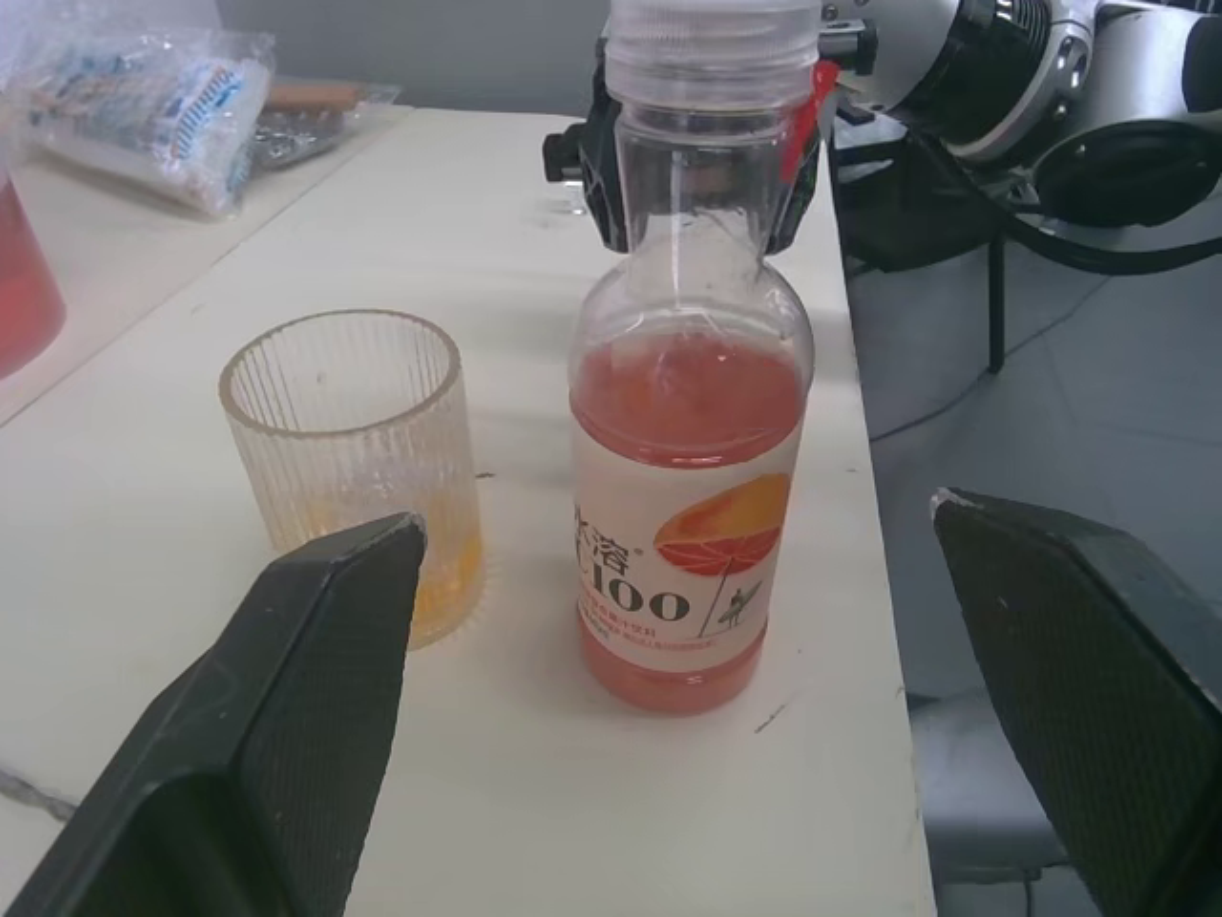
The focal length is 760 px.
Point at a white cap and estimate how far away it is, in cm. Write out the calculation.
Position in the image: (701, 56)
Endpoints: (608, 55), (816, 55)
Size in the image = 816 − 608 = 208 px
Actual size ≈ 3.9 cm
Distance from the camera = focal length × actual size ÷ size in the image = 760 × 3.9 ÷ 208 = 14.2 cm
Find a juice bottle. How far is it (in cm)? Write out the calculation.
Position in the image: (694, 348)
Endpoints: (573, 354), (812, 358)
Size in the image = √((812 − 573)² + (358 − 354)²) = 239 px
Actual size ≈ 5.7 cm
Distance from the camera = focal length × actual size ÷ size in the image = 760 × 5.7 ÷ 239 = 18.1 cm
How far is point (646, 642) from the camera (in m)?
0.216
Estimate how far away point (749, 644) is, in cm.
22.7
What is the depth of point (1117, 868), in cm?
6.6
